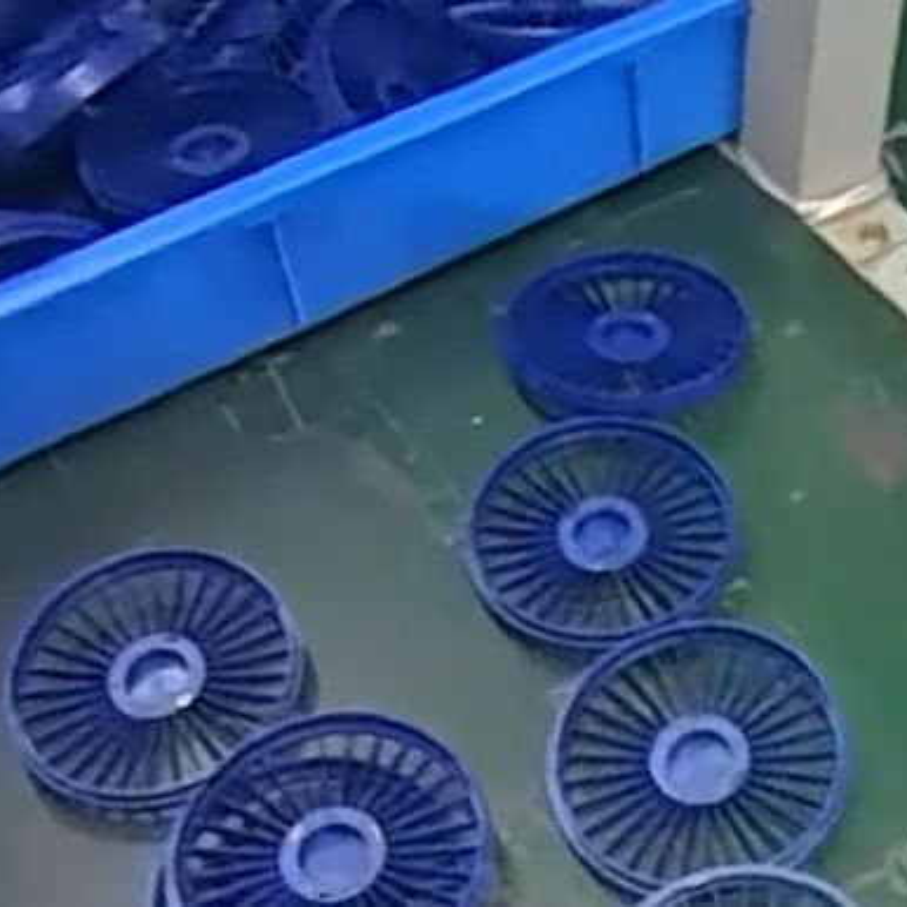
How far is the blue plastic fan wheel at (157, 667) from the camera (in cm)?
53.3
